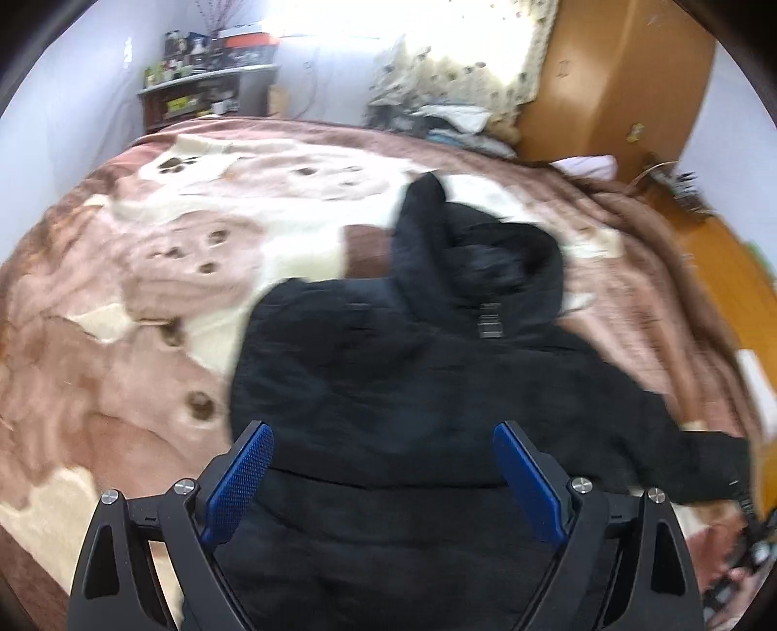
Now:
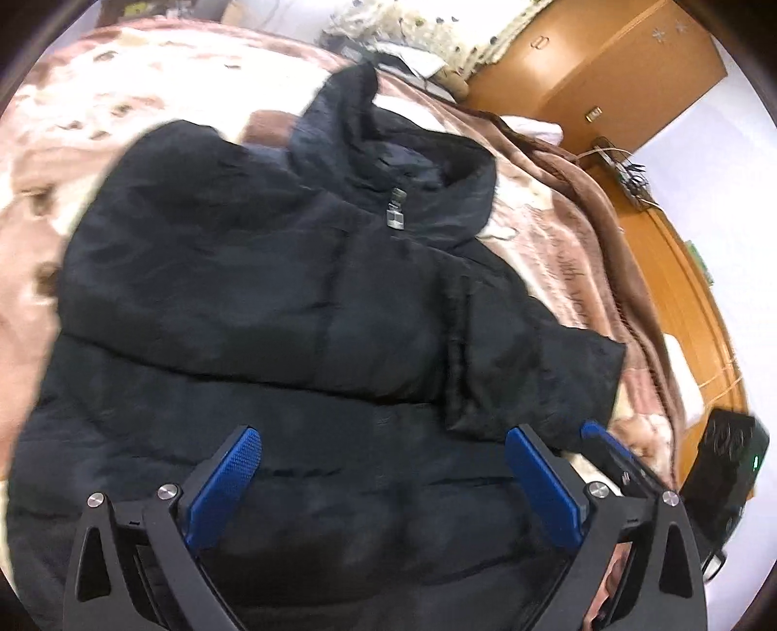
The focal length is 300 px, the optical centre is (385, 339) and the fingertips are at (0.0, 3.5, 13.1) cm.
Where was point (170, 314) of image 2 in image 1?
[344, 450]
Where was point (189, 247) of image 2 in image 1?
[344, 397]
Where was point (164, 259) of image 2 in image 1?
[327, 409]
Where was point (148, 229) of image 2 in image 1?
[306, 385]
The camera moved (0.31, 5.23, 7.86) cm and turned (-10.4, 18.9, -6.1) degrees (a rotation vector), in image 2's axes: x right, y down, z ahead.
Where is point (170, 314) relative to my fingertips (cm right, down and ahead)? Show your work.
Same point in image 1: (344, 450)
Lens distortion: too large to triangulate
Estimated depth ≈ 13.4 cm
Right of the camera ≈ -11.9 cm
Down from the camera ≈ -1.3 cm
From the fingertips = (right, down, depth) - fingertips = (-11.9, -1.3, 13.4) - (0.0, 3.5, 13.1) = (-11.9, -4.8, 0.3) cm
Between the fingers? no
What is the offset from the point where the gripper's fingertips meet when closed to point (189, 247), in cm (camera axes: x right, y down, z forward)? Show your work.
Same point in image 1: (344, 397)
Lens distortion: too large to triangulate
Estimated depth ≈ 14.6 cm
Right of the camera ≈ -11.7 cm
Down from the camera ≈ -5.5 cm
From the fingertips = (right, down, depth) - fingertips = (-11.7, -5.5, 14.6) - (0.0, 3.5, 13.1) = (-11.7, -9.0, 1.5) cm
Between the fingers? no
